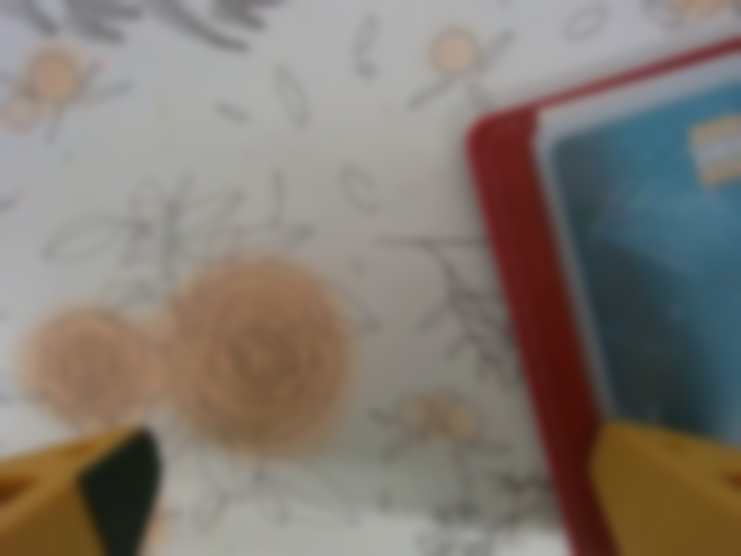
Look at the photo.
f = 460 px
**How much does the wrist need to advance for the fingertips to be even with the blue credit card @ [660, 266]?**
1.0 cm

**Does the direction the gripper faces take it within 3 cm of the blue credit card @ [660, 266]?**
nope

